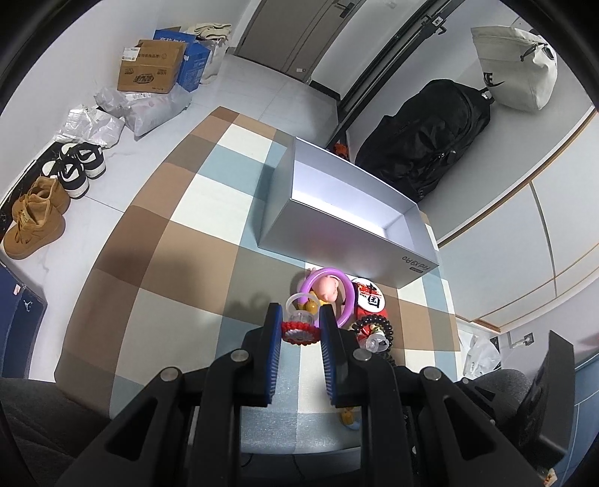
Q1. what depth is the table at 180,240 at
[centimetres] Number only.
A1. 16.2

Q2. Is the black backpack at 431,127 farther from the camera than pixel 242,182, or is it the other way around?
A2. black backpack at 431,127

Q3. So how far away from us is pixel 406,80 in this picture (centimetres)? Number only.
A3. 82.4

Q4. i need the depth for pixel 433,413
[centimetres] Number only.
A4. 4.5

